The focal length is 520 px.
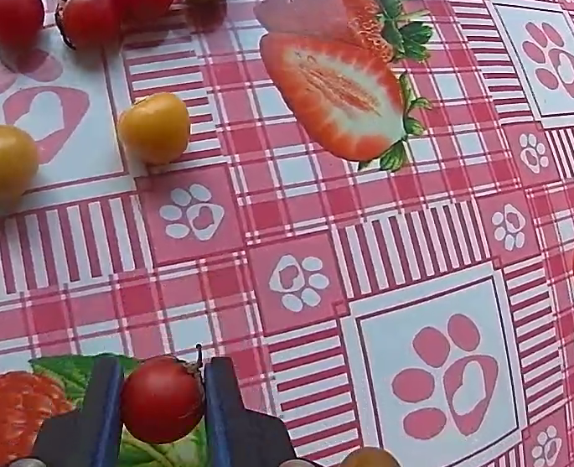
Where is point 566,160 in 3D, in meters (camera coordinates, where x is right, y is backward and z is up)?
(0.137, -0.223, 0.034)

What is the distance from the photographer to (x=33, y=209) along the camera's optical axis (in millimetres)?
144

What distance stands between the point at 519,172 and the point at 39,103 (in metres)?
0.191

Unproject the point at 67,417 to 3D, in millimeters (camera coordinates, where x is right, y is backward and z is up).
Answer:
(-42, -90, -36)

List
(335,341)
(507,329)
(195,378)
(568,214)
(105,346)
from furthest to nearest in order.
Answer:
1. (568,214)
2. (507,329)
3. (335,341)
4. (105,346)
5. (195,378)

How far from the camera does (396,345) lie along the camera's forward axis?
17.3cm

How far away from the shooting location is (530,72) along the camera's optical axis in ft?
0.748

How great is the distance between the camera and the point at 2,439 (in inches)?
5.00

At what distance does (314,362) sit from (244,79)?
9.8 cm

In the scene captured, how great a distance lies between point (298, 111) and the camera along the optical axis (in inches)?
7.08

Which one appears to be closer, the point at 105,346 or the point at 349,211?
the point at 105,346

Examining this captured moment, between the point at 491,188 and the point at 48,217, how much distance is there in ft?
0.551

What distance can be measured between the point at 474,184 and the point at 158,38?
0.133m

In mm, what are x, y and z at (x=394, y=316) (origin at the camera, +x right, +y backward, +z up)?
(37, -174, -28)

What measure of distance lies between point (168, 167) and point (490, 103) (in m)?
0.143

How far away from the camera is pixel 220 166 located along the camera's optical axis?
0.546 feet

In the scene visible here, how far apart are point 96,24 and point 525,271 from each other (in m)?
0.187

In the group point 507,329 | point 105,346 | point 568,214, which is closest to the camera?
point 105,346

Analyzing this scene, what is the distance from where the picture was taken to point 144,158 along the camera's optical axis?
149mm

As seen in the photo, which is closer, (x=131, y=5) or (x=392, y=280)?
(x=131, y=5)

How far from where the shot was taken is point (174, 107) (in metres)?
0.145

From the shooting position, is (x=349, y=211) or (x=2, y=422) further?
(x=349, y=211)

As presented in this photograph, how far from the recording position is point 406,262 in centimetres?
18.0
